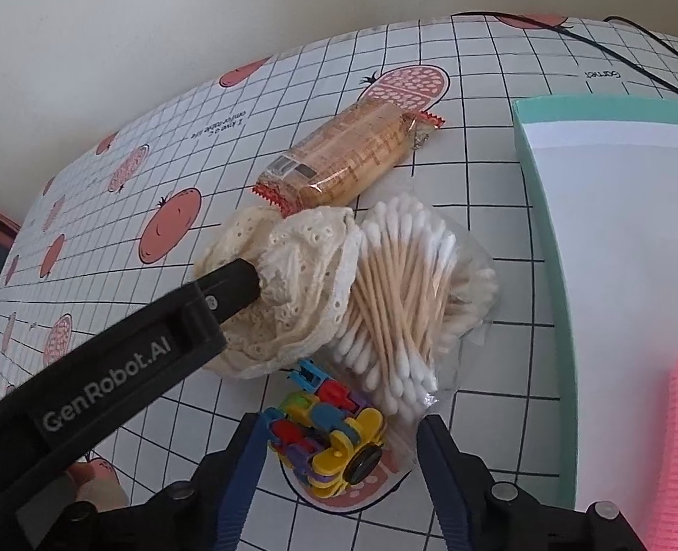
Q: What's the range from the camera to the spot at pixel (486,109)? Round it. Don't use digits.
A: Nineteen centimetres
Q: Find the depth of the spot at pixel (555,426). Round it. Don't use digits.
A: Eleven centimetres
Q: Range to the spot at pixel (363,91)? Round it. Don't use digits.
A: Twenty-four centimetres
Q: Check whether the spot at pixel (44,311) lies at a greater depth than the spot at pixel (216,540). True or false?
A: True
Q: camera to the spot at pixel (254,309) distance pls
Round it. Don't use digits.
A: Twelve centimetres
